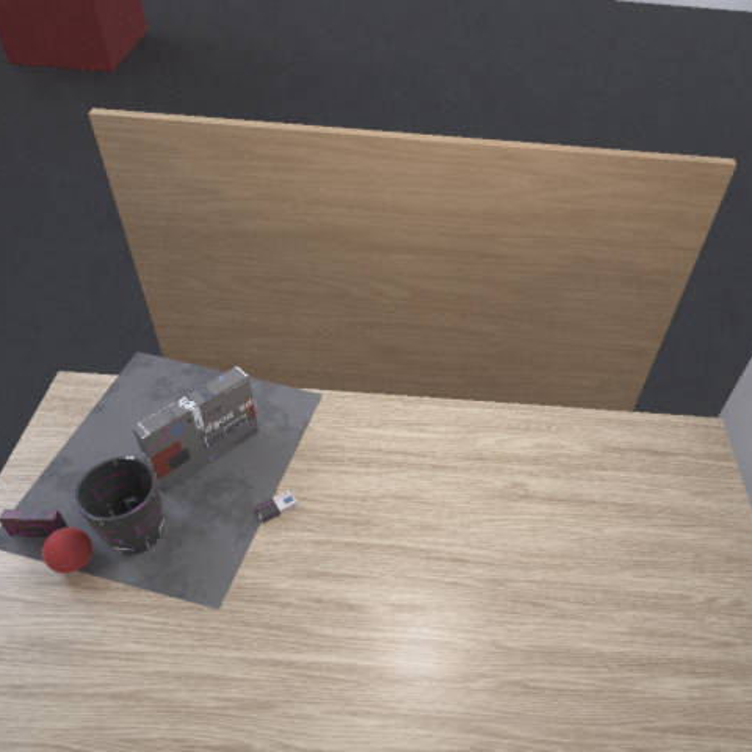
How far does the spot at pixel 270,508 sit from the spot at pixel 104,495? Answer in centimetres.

around 21 cm

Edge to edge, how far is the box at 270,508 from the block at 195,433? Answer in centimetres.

around 11 cm

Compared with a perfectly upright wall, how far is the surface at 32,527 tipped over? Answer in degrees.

around 2 degrees

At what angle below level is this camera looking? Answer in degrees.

around 47 degrees

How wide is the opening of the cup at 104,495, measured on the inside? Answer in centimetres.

around 9 cm

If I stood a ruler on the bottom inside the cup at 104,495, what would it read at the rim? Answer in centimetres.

around 10 cm

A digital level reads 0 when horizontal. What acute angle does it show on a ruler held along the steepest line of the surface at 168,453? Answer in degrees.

around 90 degrees

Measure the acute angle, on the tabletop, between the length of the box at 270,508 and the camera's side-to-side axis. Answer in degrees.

around 31 degrees

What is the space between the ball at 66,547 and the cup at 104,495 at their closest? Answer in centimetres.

around 1 cm

